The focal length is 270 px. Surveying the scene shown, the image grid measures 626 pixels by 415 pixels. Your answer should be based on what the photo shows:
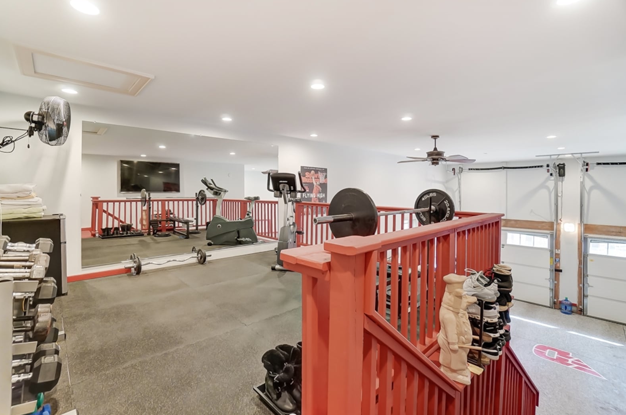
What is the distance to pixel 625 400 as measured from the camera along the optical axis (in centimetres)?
488

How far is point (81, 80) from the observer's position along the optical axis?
2.79 meters

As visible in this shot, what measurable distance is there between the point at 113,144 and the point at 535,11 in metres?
5.22

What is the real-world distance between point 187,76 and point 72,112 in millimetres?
2060

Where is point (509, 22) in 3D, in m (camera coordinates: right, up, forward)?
(1.34, 1.27, 1.85)

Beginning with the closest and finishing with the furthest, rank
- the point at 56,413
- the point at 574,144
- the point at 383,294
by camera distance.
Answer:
1. the point at 383,294
2. the point at 56,413
3. the point at 574,144

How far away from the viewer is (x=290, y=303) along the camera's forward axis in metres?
3.09

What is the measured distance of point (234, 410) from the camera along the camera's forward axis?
1578 mm

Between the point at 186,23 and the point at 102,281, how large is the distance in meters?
3.49

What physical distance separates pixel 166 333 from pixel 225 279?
1.49 metres

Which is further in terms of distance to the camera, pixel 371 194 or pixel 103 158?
pixel 371 194

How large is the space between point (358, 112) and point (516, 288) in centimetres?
956

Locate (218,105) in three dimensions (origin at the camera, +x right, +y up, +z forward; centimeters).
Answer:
(-129, 139, 367)

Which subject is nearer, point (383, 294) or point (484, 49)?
point (383, 294)

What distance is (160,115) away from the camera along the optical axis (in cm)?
418

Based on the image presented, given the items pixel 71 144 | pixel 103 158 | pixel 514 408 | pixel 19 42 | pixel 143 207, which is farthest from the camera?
pixel 143 207

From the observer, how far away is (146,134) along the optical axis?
167 inches

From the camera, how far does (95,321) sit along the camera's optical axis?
254 centimetres

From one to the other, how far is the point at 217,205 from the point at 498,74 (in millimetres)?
5041

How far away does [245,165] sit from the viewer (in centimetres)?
604

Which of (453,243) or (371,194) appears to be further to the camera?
(371,194)

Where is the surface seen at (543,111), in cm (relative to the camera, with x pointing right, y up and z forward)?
(329, 137, 389)

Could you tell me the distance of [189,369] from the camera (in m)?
1.91
